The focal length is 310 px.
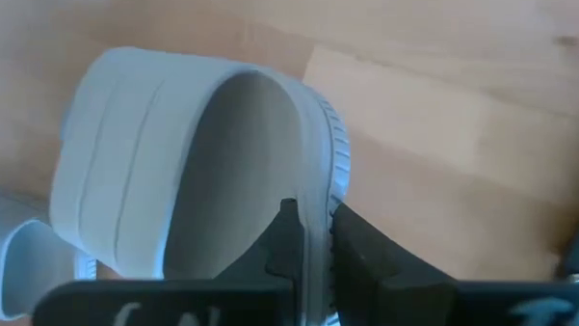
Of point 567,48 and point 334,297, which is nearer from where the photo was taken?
point 334,297

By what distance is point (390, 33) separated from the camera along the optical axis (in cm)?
18.9

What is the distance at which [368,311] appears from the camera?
0.213 ft

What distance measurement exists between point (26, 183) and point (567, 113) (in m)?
0.427

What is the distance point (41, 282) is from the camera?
0.960 feet

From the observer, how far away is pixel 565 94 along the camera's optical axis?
166 millimetres

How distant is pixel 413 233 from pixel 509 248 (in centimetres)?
5.1

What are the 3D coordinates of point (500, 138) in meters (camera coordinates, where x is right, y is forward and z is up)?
(0.116, 0.173, 0.014)

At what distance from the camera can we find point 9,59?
287mm

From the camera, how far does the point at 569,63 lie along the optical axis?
0.160 meters

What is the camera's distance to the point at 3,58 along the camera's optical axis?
0.947 ft

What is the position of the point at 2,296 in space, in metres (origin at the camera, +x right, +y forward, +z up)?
(-0.253, 0.275, -0.118)

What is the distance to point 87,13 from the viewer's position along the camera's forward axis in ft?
0.839

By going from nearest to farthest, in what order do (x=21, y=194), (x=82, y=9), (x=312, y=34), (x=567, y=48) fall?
(x=567, y=48) → (x=312, y=34) → (x=82, y=9) → (x=21, y=194)

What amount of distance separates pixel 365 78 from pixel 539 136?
0.099 m

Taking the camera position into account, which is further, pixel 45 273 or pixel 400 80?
pixel 45 273

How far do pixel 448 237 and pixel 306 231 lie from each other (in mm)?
134

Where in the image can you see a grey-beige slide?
(173,169)
